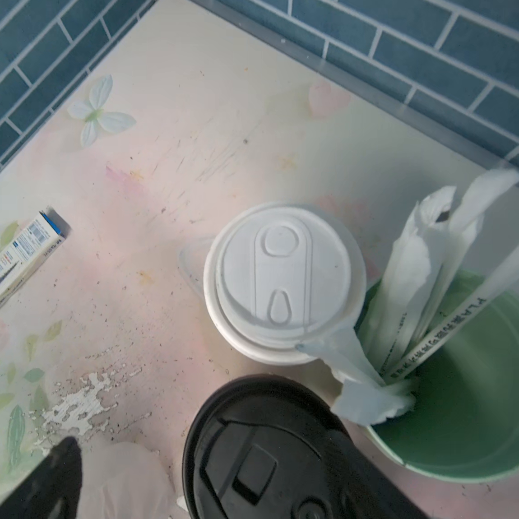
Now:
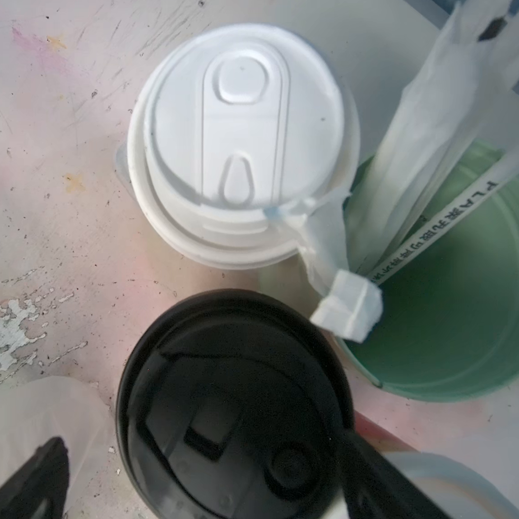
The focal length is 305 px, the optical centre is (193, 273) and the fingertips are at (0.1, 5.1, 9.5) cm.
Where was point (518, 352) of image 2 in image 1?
out of view
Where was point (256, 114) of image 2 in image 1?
[290, 263]
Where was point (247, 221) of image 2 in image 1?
[287, 336]
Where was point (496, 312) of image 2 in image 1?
[508, 404]
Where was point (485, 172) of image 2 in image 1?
[476, 290]
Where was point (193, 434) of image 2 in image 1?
[238, 483]
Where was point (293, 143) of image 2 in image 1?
[316, 282]
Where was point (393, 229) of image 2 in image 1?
[406, 333]
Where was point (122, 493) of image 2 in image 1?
out of view
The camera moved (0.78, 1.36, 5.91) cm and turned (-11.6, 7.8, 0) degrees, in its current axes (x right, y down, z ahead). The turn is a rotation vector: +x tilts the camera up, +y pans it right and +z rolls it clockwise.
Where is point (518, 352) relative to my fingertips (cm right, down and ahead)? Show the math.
Match in image 1: out of view, so can't triangulate
Depth ≈ 13.3 cm
Right of the camera ≈ 14.2 cm
Down from the camera ≈ 3.2 cm
From the fingertips = (right, down, depth) - fingertips = (14.2, 3.2, 13.3) - (0.1, 5.1, 9.5) = (14.1, -1.9, 3.8) cm
If I closed now, would that point be between the fingertips? no
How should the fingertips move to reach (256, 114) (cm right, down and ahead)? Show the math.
Match in image 1: (290, 263)
Lens distortion: small, but non-square pixels can throw off triangulation
Depth ≈ 10.8 cm
Right of the camera ≈ 2.2 cm
Down from the camera ≈ -5.3 cm
From the fingertips = (right, down, depth) - fingertips = (2.2, -5.3, 10.8) - (0.1, 5.1, 9.5) = (2.1, -10.4, 1.3) cm
If I closed now, would that point be between the fingertips? no
